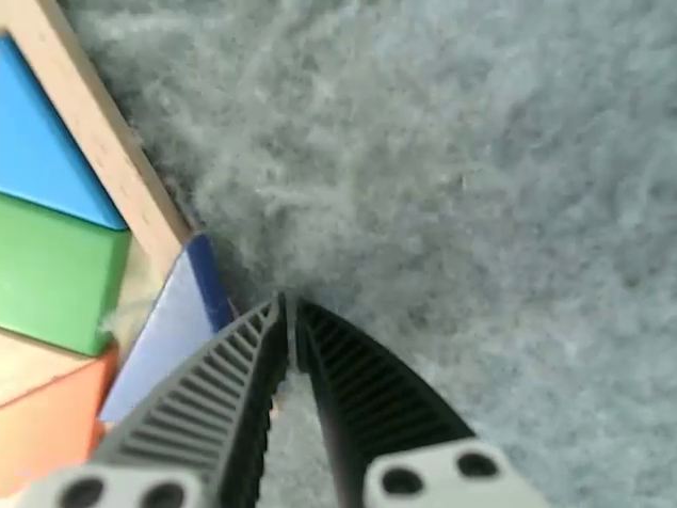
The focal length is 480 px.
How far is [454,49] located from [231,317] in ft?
0.28

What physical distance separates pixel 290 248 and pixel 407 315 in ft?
0.12

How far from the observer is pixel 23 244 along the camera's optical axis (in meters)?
0.12

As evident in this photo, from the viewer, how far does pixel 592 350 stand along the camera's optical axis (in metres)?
0.13

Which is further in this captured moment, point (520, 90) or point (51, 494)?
point (520, 90)

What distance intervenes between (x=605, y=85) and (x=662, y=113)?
0.01 m

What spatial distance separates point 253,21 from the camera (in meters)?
0.11

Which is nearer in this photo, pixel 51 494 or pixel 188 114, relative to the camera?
pixel 51 494

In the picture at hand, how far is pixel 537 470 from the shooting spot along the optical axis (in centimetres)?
13.7

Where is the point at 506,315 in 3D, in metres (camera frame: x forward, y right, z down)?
(0.125, 0.044, 0.016)

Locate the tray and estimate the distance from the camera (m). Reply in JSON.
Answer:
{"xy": [117, 158], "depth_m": 0.112}

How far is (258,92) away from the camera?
11.4 cm

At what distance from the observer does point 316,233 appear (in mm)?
122

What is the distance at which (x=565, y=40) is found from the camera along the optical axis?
10.7 cm

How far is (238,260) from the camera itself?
125 millimetres

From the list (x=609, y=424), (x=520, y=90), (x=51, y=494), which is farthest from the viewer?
(x=609, y=424)

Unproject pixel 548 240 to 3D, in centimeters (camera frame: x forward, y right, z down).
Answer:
(11.9, 5.2, -0.3)

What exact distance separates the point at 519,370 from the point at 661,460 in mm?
49
